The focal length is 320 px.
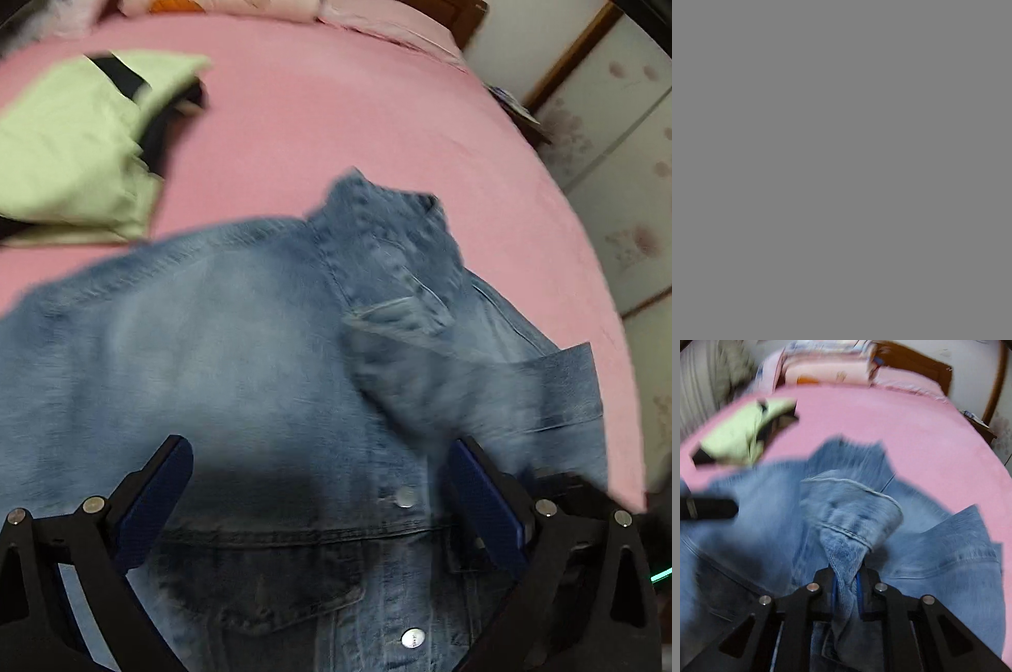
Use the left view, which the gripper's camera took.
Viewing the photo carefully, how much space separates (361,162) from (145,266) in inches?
9.83

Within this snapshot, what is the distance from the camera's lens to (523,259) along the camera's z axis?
0.349 meters

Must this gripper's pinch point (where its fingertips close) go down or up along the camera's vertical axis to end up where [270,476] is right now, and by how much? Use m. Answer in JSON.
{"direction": "down", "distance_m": 0.034}

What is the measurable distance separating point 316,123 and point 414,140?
0.150 metres

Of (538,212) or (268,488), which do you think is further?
(538,212)

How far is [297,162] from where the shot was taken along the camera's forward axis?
0.280 m

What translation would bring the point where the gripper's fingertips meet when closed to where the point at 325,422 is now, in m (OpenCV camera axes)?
(0.002, 0.009, 0.050)

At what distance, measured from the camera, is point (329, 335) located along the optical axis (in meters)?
0.208

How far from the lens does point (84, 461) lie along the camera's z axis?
121 millimetres

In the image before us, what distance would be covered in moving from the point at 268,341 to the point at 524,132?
1.619m

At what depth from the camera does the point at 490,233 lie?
34.4 cm

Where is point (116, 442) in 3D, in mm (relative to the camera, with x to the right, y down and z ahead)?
(-116, 56, 133)

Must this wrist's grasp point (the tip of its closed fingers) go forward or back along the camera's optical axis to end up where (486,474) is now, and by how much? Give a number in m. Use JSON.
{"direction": "back", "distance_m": 0.041}

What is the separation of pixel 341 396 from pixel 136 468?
0.126 m

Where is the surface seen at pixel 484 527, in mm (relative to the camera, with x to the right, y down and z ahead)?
(48, 59, 79)

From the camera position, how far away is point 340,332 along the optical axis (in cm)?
21.2

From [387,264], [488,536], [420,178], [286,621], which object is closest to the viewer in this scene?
[488,536]

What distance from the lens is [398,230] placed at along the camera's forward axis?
24.7 centimetres

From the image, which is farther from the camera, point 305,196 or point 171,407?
point 305,196

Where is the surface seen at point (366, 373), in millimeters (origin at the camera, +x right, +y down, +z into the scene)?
(20, 24, 204)

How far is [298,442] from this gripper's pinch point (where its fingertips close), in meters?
0.044

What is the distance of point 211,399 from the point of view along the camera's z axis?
0.537 feet

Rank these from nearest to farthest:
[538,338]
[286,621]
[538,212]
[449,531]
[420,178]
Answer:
[286,621] → [449,531] → [538,338] → [420,178] → [538,212]

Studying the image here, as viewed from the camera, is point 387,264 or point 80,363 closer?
point 80,363

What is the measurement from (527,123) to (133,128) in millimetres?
1580

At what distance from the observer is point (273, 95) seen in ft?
1.093

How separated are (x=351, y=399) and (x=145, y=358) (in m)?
0.125
